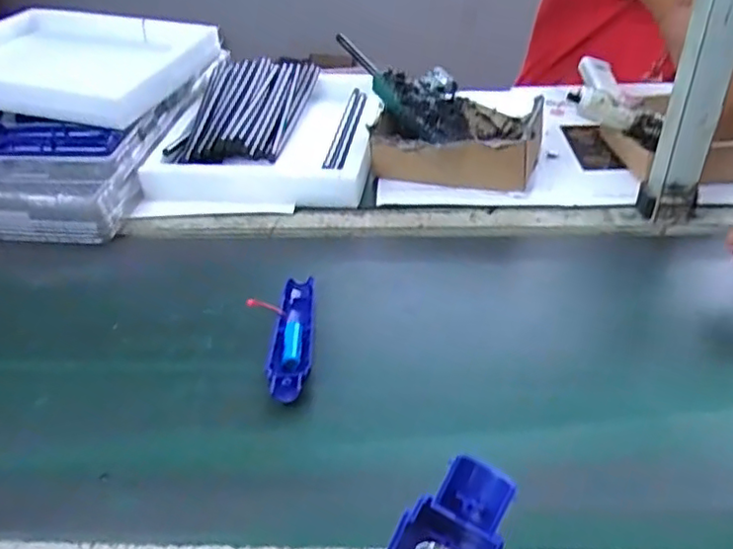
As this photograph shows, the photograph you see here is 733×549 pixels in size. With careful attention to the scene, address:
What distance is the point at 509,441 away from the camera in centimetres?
54.7

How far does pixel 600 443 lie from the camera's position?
0.546 meters

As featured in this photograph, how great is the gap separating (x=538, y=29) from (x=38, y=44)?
2.888ft

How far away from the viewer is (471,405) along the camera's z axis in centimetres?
57.0

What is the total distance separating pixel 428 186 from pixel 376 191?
66 mm

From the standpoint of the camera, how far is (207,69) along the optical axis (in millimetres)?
1052

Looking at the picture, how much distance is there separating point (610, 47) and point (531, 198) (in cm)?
45.4

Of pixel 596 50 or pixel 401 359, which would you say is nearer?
pixel 401 359

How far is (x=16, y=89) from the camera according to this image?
3.392 feet

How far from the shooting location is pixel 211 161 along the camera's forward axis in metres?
0.854

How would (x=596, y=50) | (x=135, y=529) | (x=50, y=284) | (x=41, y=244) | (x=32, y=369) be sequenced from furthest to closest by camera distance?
(x=596, y=50) > (x=41, y=244) > (x=50, y=284) > (x=32, y=369) > (x=135, y=529)

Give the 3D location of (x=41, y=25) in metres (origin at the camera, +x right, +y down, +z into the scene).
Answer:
(-0.540, -0.415, 1.051)

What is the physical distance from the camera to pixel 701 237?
0.754 m

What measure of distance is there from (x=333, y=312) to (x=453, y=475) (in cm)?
39.3

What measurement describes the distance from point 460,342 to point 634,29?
0.715 meters

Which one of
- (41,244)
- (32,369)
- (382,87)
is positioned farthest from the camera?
(382,87)

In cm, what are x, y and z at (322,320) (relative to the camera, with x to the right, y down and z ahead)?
(-4.3, 4.5, 61.8)

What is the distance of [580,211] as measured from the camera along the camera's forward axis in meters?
0.775

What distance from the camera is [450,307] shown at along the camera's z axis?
2.176 feet

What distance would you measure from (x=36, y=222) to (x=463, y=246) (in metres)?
0.510

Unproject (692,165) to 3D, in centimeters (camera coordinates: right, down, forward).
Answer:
(36.0, -12.1, 69.9)

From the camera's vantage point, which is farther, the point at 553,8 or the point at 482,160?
the point at 553,8

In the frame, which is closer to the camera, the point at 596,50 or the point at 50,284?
the point at 50,284
